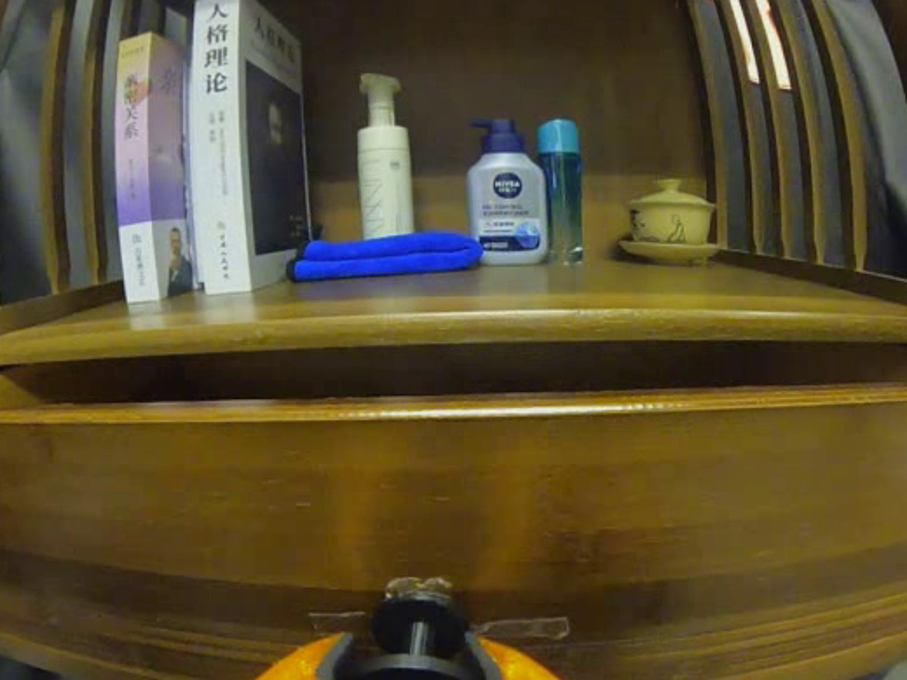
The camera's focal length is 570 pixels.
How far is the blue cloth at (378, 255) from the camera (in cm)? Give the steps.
Physical size ≈ 13.4 cm
Opposite edges: (294, 262), (480, 248)
Size in the image = √((480 − 294)² + (262 − 248)²) = 187 px
Distance = focal length × physical size ÷ size in the image = 570 × 13.4 ÷ 187 = 40.8 cm
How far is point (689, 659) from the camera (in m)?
0.154
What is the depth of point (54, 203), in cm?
31.5
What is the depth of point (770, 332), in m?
0.209
